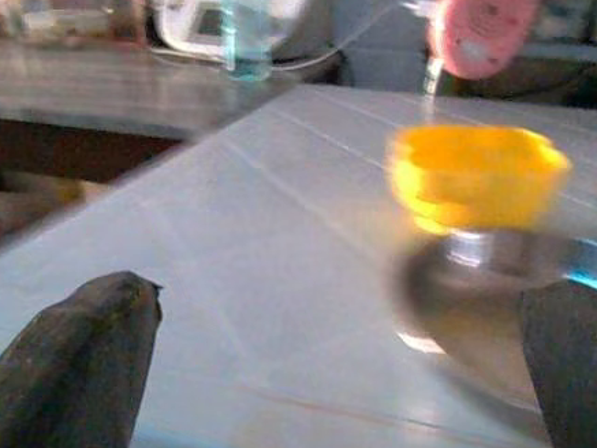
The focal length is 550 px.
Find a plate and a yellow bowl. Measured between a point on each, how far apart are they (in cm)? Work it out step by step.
Plate: pixel (463, 283), depth ≈ 28.5 cm
Yellow bowl: pixel (458, 175), depth ≈ 31.1 cm
Difference in the image plane ≈ 6.1 cm
Depth difference = 31.1 - 28.5 = 2.6 cm
Distance = √(difference in the image plane² + depth difference²) = √(6.1² + 2.6²) = 6.6 cm
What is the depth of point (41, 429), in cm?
6.1
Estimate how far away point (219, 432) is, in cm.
19.6
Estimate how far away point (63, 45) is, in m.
1.006
